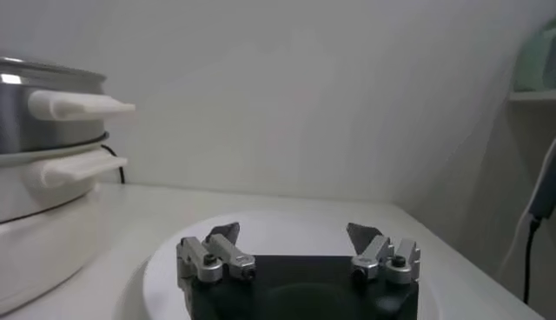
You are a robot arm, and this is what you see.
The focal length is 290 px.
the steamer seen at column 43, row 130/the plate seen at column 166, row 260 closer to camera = steamer
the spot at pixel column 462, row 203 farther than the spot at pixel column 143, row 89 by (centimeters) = 9.1
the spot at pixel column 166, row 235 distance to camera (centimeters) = 42.7
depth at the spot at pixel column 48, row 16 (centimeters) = 56.9
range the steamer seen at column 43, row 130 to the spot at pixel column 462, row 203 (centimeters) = 79.8
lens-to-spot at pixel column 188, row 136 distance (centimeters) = 62.2
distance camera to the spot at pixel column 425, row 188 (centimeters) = 67.7
